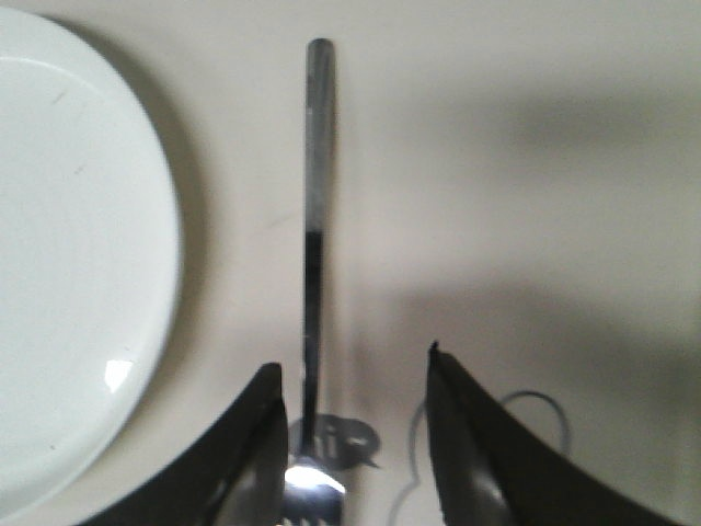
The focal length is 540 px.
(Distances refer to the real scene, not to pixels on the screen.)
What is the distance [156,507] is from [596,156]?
15.6 cm

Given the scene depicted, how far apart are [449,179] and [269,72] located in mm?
73

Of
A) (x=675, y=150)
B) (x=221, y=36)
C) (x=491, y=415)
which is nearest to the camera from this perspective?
(x=491, y=415)

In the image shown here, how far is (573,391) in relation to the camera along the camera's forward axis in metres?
0.165

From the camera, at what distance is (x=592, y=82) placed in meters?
0.171

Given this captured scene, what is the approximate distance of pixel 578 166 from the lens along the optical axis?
0.169m

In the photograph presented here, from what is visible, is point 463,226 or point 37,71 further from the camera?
point 37,71

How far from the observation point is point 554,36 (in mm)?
173

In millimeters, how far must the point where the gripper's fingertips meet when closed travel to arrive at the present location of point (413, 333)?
61

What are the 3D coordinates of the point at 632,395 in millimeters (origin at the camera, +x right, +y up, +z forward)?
(85, -43, 162)

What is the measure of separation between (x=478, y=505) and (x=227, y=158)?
5.72 inches

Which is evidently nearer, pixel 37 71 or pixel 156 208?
pixel 156 208

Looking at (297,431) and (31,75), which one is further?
(31,75)

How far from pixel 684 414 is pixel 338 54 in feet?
0.510

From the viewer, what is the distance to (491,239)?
172 mm

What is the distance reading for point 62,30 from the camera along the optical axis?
180 millimetres

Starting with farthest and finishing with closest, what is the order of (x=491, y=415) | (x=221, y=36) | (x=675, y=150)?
1. (x=221, y=36)
2. (x=675, y=150)
3. (x=491, y=415)

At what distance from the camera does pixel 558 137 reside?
171 millimetres

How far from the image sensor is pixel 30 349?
19.4 cm

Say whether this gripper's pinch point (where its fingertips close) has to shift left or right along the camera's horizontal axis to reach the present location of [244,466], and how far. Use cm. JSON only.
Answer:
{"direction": "left", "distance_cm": 1.7}

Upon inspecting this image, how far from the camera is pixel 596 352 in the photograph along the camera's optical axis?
16.5 cm

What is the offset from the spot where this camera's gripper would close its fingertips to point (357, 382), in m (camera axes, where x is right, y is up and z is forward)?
(0.000, -0.011, 0.060)

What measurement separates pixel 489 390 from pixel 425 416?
2.2 cm

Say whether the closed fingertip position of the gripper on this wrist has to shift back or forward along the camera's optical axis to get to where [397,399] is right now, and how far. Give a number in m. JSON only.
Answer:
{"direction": "forward", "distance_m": 0.057}

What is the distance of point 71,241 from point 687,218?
7.99 inches

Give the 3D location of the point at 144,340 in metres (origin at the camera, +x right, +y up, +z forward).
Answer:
(-0.069, -0.030, 0.184)

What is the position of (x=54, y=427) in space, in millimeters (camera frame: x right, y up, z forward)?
(-102, -62, 190)
